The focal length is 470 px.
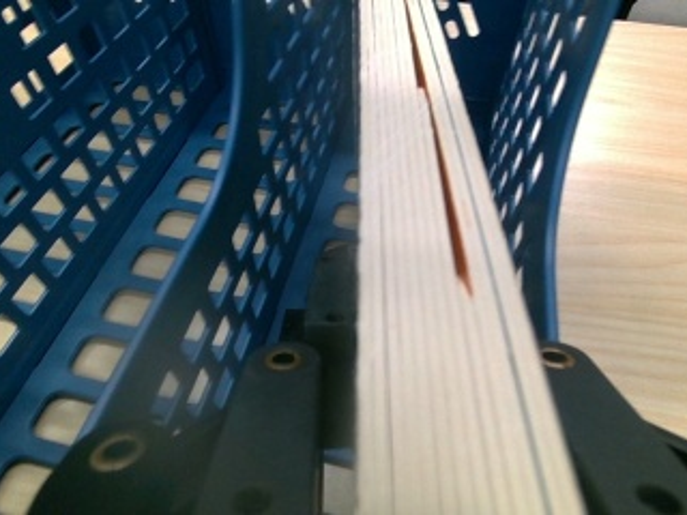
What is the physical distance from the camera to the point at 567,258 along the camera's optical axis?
219mm

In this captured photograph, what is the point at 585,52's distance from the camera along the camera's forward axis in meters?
0.105

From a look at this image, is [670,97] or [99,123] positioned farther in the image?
[670,97]

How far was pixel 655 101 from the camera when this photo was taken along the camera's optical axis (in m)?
0.295

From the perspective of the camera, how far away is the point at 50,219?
0.748 feet

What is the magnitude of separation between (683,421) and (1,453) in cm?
24.8

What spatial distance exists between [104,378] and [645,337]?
220 mm

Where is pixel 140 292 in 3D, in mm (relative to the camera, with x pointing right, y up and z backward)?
(-88, -15, -204)

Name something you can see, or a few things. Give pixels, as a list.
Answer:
- book [432, 280]

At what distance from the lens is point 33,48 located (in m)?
0.153

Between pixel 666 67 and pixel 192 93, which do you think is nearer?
pixel 192 93

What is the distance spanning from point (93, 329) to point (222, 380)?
73mm

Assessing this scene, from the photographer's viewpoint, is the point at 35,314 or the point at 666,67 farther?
the point at 666,67

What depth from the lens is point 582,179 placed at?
0.251 meters

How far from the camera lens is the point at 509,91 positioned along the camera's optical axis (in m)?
0.205

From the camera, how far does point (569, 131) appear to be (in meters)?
0.110

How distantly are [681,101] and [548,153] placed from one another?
25.1cm

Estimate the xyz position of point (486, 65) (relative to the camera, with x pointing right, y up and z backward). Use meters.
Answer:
(0.077, 0.104, -0.250)
